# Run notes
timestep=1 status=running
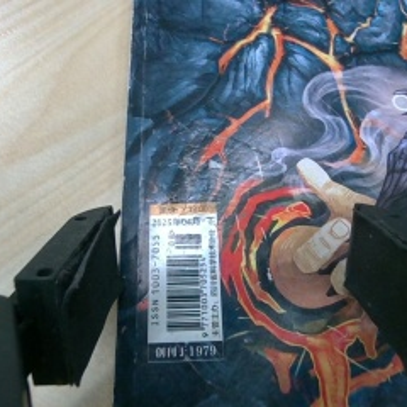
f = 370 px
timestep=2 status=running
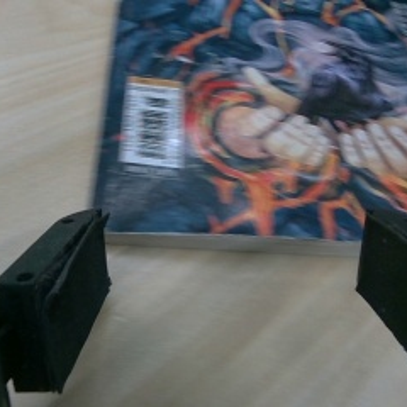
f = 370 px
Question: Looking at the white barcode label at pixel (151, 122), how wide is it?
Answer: Approx. 2.1 cm

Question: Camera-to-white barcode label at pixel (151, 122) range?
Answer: Approx. 13.0 cm

